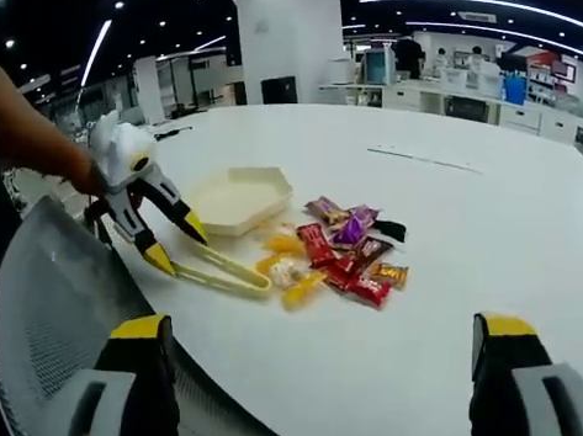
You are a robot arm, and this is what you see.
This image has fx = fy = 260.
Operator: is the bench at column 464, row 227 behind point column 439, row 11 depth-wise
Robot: no
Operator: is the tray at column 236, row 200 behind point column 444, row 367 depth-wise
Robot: yes
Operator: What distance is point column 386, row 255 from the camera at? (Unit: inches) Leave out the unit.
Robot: 11.7
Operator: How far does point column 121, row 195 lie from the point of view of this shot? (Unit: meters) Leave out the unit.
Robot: 0.273
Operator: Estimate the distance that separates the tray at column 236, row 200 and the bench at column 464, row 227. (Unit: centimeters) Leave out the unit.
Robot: 37.8
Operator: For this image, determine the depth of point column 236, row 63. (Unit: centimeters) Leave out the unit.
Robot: 332.1
